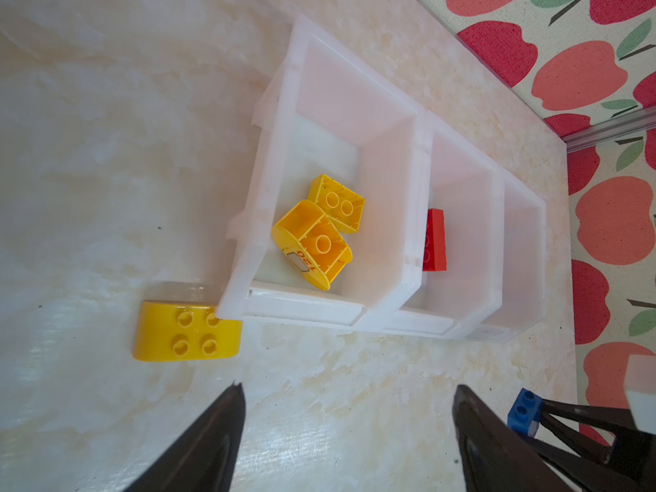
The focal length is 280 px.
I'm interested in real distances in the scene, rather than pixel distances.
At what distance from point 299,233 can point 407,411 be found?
22.9cm

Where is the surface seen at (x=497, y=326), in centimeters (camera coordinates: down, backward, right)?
(9.3, -32.4, 20.9)

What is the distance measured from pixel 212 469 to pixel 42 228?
16.9 cm

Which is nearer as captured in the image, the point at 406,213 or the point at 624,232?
the point at 406,213

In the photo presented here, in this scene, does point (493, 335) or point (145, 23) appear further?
point (493, 335)

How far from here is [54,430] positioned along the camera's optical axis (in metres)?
0.165

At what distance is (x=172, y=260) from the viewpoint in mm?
198

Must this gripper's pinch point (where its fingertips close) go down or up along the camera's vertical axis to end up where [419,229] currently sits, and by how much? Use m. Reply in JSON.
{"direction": "up", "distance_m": 0.061}

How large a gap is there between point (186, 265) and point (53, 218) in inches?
2.81

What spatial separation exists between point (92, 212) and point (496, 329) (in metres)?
0.394

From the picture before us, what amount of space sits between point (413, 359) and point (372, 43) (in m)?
0.341

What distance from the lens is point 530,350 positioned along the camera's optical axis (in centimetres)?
45.0

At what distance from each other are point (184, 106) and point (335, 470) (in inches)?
12.00

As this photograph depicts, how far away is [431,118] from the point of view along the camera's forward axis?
229 millimetres

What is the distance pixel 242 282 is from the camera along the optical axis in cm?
16.5

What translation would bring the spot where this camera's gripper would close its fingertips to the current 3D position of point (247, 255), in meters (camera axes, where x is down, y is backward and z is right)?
(-0.044, -0.056, -0.049)

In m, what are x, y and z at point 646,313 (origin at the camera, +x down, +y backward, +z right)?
(0.128, -0.511, 0.646)

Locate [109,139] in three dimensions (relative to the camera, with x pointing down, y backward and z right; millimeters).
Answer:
(-63, -185, -138)

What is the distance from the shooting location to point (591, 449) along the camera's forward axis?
21.1cm

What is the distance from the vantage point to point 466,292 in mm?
277

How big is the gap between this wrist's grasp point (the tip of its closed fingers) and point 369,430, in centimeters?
21.4

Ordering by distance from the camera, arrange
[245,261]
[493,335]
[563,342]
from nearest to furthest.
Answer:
[245,261], [493,335], [563,342]

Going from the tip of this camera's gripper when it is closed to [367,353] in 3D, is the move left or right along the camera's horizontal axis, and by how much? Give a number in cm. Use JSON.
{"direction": "right", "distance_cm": 3.3}

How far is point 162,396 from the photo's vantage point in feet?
0.623

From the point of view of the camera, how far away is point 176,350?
178 millimetres

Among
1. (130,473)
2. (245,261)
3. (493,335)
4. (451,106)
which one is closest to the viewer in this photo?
(245,261)
